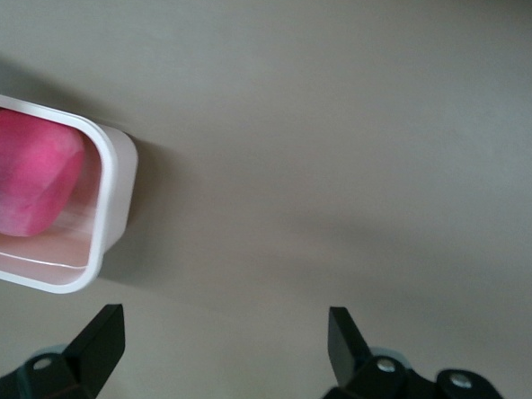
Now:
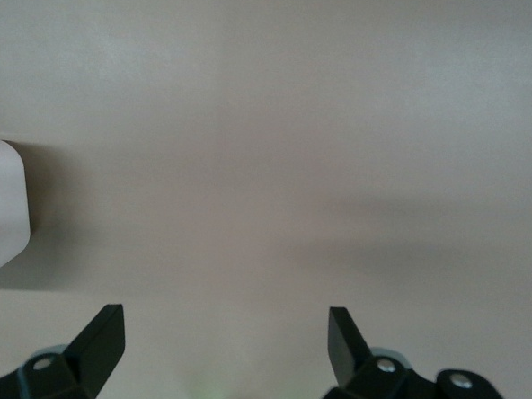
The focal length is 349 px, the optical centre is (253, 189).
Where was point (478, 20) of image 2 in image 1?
out of view
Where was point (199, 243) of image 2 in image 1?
[287, 271]
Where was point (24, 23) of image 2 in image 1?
[175, 23]
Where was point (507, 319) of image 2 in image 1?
out of view
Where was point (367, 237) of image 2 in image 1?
[457, 303]
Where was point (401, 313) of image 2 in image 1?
hidden
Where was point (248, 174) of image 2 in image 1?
[355, 215]
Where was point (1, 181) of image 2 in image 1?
[124, 173]
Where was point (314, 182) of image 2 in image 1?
[420, 238]
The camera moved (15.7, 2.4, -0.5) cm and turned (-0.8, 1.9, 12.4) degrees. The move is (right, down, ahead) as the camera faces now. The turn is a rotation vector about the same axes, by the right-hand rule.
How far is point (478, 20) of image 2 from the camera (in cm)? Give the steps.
In image 1: out of view, so can't triangulate
Depth: about 51.0 cm
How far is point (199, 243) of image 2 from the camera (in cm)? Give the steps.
In image 1: (287, 271)
Lens distortion: small
Corrected for the turn = (287, 271) rotated by (0.8, -1.9, -12.4) degrees = (292, 258)
Parallax in x = 292 - 199 = 93 px
Pixels from centre = 292 - 253 = 39 px
Depth = (focal length * move right - pixels from centre * move ahead) / parallax = (349 * 15.7 - 39 * (-0.5)) / 93 = (5479.3 - (-19.5)) / 93 = 5498.8 / 93 = 59.1 cm
